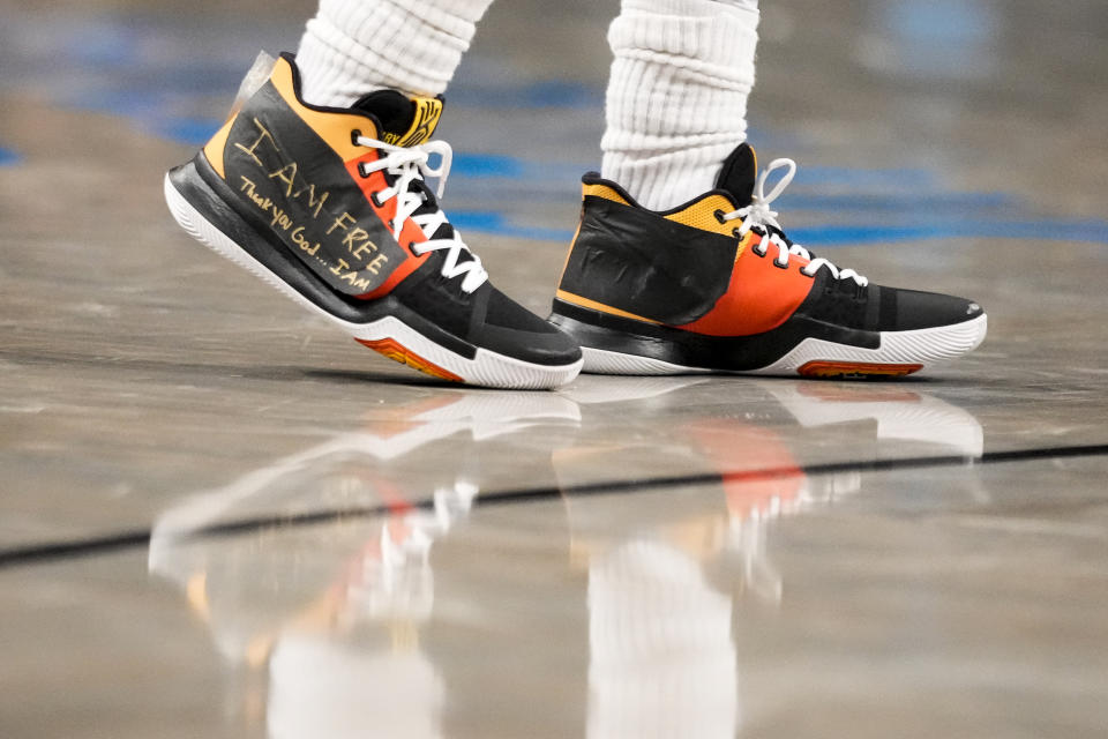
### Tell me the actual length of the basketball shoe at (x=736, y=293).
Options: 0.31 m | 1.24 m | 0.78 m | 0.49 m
0.31 m

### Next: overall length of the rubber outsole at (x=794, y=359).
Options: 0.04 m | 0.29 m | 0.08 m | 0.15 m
0.29 m

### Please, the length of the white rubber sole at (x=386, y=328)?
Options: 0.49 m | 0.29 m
0.29 m

